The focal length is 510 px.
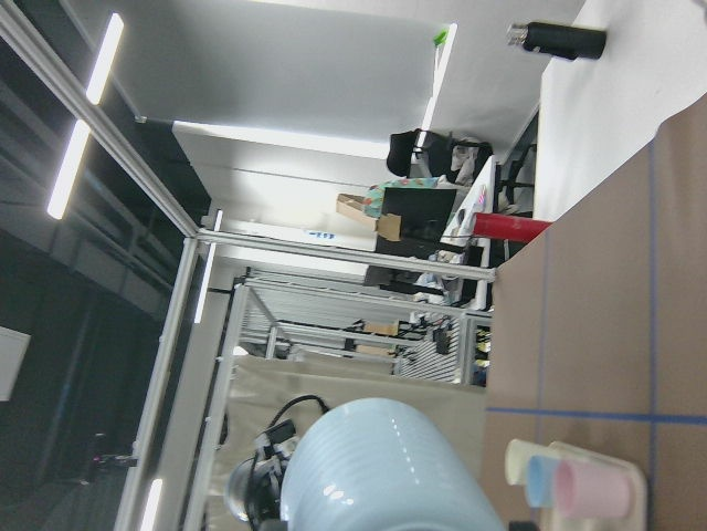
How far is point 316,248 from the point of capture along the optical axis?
152.0 cm

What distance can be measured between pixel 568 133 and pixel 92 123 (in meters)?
1.150

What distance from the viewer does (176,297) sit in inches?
57.72

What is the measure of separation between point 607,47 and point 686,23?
33.4cm

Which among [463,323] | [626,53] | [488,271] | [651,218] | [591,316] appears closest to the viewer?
[651,218]

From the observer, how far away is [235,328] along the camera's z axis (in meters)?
2.037

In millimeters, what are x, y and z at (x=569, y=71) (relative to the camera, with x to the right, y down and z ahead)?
(605, -542, 1439)

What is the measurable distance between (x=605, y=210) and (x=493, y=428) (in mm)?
708

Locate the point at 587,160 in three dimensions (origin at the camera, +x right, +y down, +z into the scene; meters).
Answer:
(0.563, -0.249, 1.238)

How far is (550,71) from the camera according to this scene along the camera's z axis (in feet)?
5.272

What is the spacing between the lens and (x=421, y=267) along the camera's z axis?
1513 millimetres

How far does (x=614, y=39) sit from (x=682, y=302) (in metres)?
0.803

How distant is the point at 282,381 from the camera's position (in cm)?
198.9

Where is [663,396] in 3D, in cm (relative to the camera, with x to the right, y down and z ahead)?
(39.3, 16.9, 64.9)

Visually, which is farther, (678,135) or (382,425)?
(678,135)

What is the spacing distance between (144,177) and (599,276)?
92.9 centimetres

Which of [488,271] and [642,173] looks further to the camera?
[488,271]

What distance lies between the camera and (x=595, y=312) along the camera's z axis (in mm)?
866

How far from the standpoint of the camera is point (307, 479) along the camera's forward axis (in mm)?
139

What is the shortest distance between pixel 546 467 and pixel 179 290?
108.1 cm

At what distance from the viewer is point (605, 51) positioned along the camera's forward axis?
1.213 metres

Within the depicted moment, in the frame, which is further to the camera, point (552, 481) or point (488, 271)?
point (488, 271)

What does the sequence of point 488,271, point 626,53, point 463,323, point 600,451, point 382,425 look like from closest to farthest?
1. point 382,425
2. point 600,451
3. point 626,53
4. point 488,271
5. point 463,323
